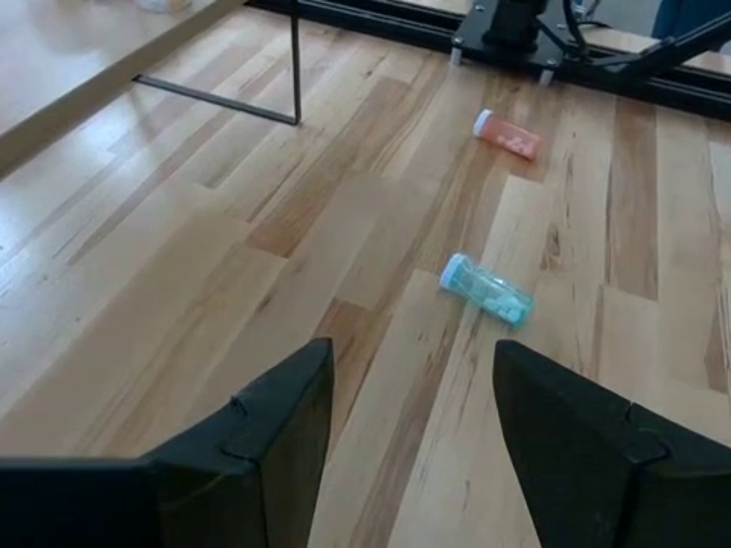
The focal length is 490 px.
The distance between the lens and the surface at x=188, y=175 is 16 in.
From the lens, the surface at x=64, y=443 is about 11 in away.
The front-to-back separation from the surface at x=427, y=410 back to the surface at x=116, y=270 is 2 in.
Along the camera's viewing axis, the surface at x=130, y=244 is 14 in out.
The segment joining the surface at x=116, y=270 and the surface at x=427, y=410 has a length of 9 in.
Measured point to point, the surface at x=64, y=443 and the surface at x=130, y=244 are 6 in apart.
